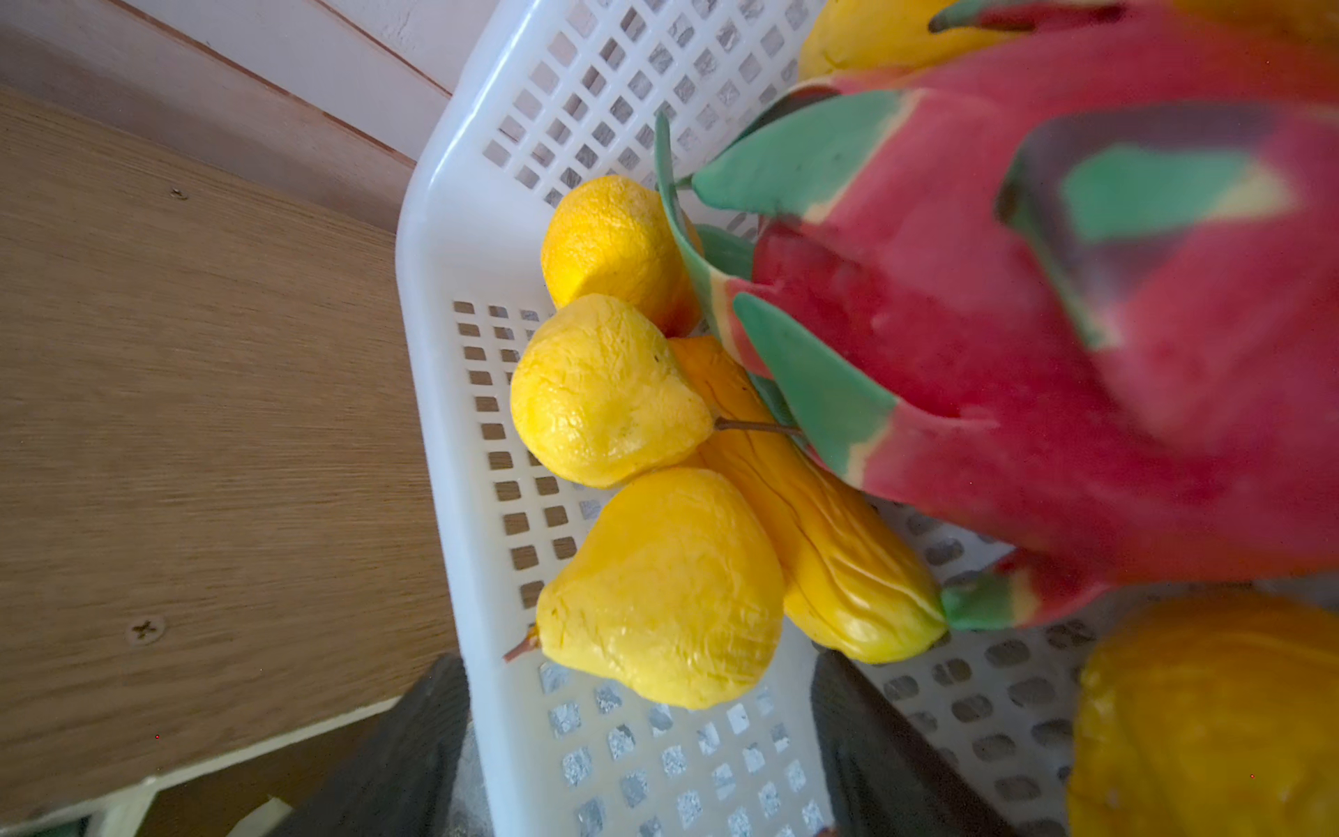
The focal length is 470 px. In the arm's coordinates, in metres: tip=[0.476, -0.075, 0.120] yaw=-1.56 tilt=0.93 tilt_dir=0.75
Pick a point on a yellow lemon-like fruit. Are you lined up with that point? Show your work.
Yellow lemon-like fruit: at (657, 612)
Where the gripper would land, going straight down: (663, 663)
Offset right in the picture ≈ -0.001 m
Offset up in the picture ≈ 0.010 m
Picture right, in the arm's axes = (cos(yaw), sin(yaw)) = (cos(-1.56), sin(-1.56)) = (0.011, -1.000)
Picture up, in the arm's axes = (-sin(yaw), cos(yaw)) = (1.000, 0.011)
Move = offset right × picture right + offset up × picture up = -0.001 × (0.011, -1.000) + 0.010 × (1.000, 0.011) = (0.010, 0.001) m
Goal = tip + move = (0.476, -0.075) + (0.010, 0.001) = (0.486, -0.074) m
Distance to move = √(0.010² + 0.001²) = 0.010 m
Lined up (within 0.02 m)? 0.010 < 0.02, so yes
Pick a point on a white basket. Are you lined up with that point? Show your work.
White basket: at (597, 762)
Where the gripper would land, going straight down: (663, 663)
Offset right in the picture ≈ -0.027 m
Offset up in the picture ≈ -0.030 m
Picture right, in the arm's axes = (cos(yaw), sin(yaw)) = (cos(-1.56), sin(-1.56)) = (0.011, -1.000)
Picture up, in the arm's axes = (-sin(yaw), cos(yaw)) = (1.000, 0.011)
Move = offset right × picture right + offset up × picture up = -0.027 × (0.011, -1.000) + (-0.030) × (1.000, 0.011) = (-0.030, 0.027) m
Goal = tip + move = (0.476, -0.075) + (-0.030, 0.027) = (0.446, -0.048) m
Distance to move = √((-0.030)² + 0.027²) = 0.040 m
Lined up (within 0.02 m)? 0.040 ≥ 0.02, so no
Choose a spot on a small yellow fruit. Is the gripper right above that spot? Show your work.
Small yellow fruit: at (611, 416)
Where the gripper would land, going straight down: (663, 663)
Offset right in the picture ≈ -0.017 m
Offset up in the picture ≈ 0.053 m
Picture right, in the arm's axes = (cos(yaw), sin(yaw)) = (cos(-1.56), sin(-1.56)) = (0.011, -1.000)
Picture up, in the arm's axes = (-sin(yaw), cos(yaw)) = (1.000, 0.011)
Move = offset right × picture right + offset up × picture up = -0.017 × (0.011, -1.000) + 0.053 × (1.000, 0.011) = (0.053, 0.018) m
Goal = tip + move = (0.476, -0.075) + (0.053, 0.018) = (0.529, -0.057) m
Distance to move = √(0.053² + 0.018²) = 0.056 m
Lined up (within 0.02 m)? 0.056 ≥ 0.02, so no
